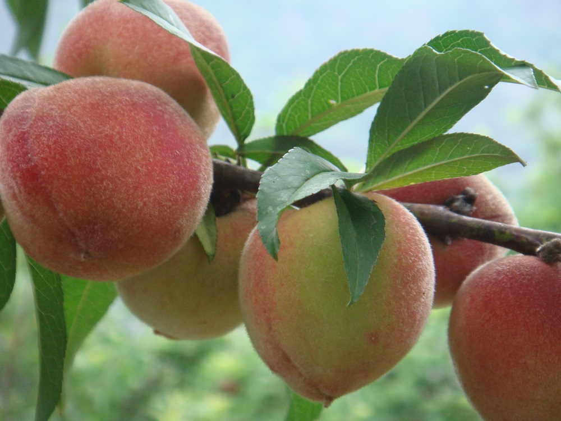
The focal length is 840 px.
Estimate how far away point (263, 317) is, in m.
0.281
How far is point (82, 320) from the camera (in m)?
0.372
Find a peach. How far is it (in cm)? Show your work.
Location: (322, 296)
Opposite edges: (253, 343), (430, 252)
Size in pixels = sqrt((430 - 253)^2 + (343 - 252)^2) = 199 px
Physical size: about 6.6 cm
Depth = focal length * physical size / size in pixels = 840 * 6.6 / 199 = 27.9 cm
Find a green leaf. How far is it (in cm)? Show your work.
Location: (440, 161)
Opposite edges: (357, 188), (510, 150)
Size in pixels = sqrt((510 - 357)^2 + (188 - 150)^2) = 158 px
Physical size: about 5.6 cm
Depth = focal length * physical size / size in pixels = 840 * 5.6 / 158 = 29.8 cm
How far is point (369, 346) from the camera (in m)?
0.272
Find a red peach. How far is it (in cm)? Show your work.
Location: (457, 247)
Opposite edges: (450, 303), (457, 178)
Size in pixels = sqrt((457 - 450)^2 + (303 - 178)^2) = 125 px
Physical size: about 5.3 cm
Depth = focal length * physical size / size in pixels = 840 * 5.3 / 125 = 35.6 cm
